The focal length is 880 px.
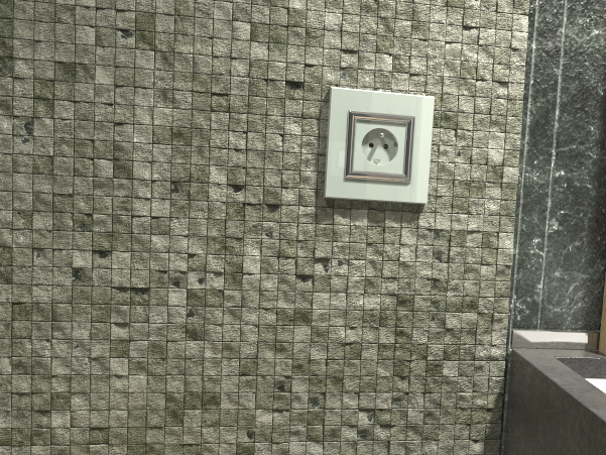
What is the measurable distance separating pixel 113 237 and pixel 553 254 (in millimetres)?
523

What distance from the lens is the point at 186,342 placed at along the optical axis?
1065 millimetres

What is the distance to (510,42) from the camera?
1.06m

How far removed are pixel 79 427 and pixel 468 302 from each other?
47 centimetres

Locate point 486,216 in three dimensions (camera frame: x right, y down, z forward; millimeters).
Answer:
(225, -14, 1071)

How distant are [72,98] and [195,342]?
0.30 m

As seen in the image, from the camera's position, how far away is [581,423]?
2.73 ft

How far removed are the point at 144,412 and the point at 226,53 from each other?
1.39 ft

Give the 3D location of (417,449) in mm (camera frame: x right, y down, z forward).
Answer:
(142, 278, 1090)

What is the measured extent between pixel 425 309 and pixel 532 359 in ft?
0.48

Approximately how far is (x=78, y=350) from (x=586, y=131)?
658mm

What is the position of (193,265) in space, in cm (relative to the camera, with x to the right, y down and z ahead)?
(-12, 4, 106)

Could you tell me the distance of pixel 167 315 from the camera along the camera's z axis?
41.8 inches

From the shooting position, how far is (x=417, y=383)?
108cm

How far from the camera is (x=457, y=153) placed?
1.06m

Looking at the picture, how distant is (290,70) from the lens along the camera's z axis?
1.04 m

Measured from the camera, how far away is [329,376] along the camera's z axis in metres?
1.08

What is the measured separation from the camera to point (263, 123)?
41.2 inches
